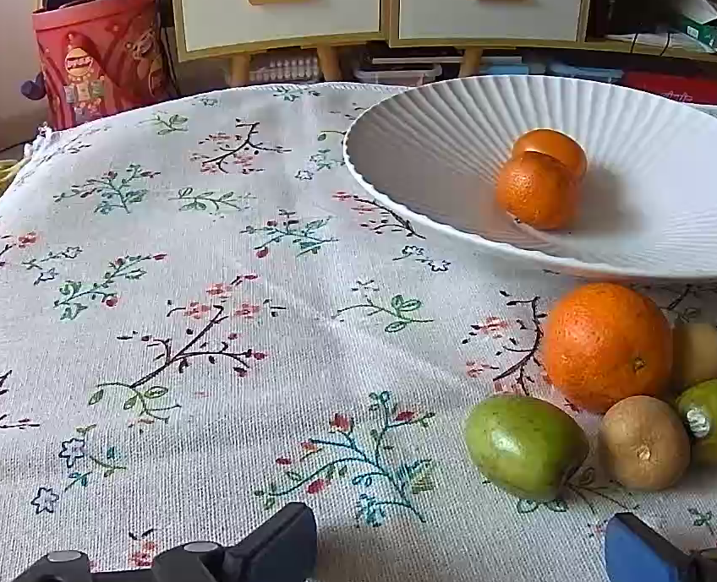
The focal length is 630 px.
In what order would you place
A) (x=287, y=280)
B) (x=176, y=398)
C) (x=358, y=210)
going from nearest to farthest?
1. (x=176, y=398)
2. (x=287, y=280)
3. (x=358, y=210)

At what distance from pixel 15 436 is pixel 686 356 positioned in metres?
0.220

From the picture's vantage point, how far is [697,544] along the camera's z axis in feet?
0.469

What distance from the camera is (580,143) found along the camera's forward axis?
31.8 cm

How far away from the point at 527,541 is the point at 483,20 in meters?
1.140

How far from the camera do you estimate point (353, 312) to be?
231 millimetres

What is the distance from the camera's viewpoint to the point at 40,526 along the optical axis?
15.6 centimetres

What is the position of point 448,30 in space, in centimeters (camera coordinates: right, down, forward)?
(15.3, -49.8, 111.9)

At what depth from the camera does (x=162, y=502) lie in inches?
6.47

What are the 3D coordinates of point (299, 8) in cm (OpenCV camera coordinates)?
(-12.1, -51.4, 106.4)

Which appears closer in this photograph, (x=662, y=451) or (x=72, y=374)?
(x=662, y=451)

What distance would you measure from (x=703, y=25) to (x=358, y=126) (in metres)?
1.257

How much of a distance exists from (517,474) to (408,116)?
207 mm

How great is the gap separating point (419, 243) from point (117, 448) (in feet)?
0.484

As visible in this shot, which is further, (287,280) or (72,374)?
(287,280)

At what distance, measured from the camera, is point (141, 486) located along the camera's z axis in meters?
0.168

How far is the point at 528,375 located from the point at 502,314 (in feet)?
0.103

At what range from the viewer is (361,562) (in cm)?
14.8

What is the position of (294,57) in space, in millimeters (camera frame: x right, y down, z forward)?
(-134, -451, 1160)

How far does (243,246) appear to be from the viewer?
0.267m

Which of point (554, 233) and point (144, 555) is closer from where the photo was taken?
point (144, 555)

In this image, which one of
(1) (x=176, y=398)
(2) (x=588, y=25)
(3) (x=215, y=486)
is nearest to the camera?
(3) (x=215, y=486)

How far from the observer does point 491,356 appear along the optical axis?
8.11 inches
